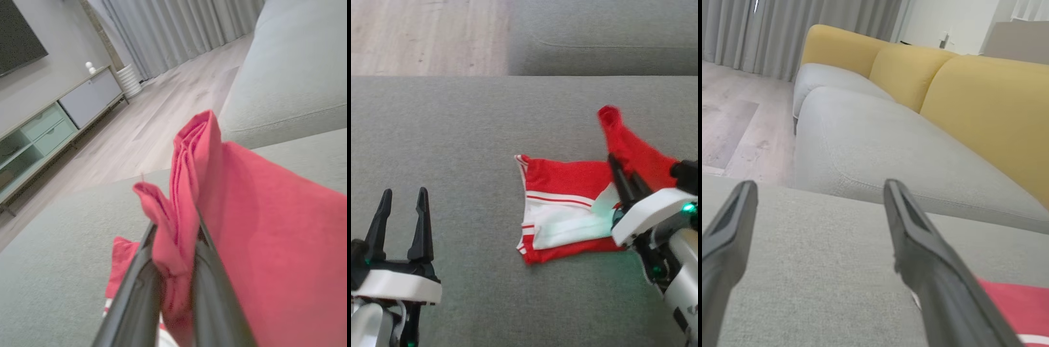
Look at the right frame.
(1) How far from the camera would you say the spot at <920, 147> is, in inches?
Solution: Around 34.2 inches.
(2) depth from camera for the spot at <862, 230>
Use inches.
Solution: 14.7 inches from the camera.
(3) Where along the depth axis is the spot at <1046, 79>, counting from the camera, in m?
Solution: Estimated at 1.030 metres.
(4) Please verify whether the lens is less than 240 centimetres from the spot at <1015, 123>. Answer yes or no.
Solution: Yes.
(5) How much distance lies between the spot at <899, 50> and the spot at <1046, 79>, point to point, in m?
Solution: About 1.431 metres, straight-line.
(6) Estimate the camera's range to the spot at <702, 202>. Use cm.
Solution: It's about 32.2 centimetres away.
